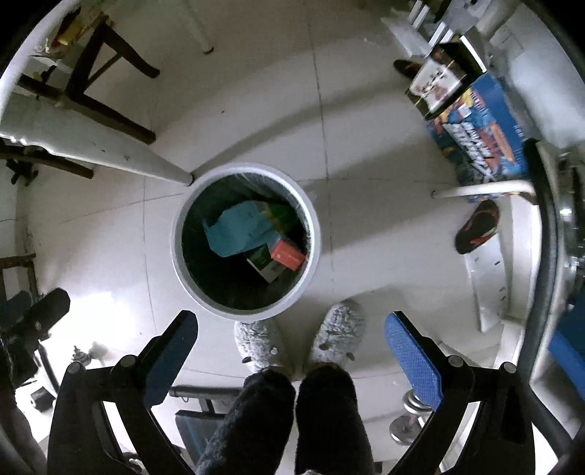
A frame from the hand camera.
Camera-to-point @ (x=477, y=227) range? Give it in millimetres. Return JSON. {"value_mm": 509}
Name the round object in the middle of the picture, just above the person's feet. a white bin
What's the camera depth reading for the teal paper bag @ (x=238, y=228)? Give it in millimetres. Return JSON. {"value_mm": 408}
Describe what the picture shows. A top-down view of a pale tiled floor with a round white bin holding a few items, a person's legs and shoes just below it, furniture legs and clutter around the edges, and black and blue gripper fingers on both sides.
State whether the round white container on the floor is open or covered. It is open, with no lid on it.
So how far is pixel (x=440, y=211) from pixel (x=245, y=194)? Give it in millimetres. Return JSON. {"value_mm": 534}
